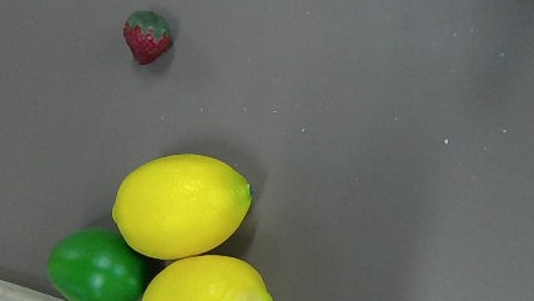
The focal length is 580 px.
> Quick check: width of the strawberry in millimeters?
30 mm.
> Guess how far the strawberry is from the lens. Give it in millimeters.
396 mm.
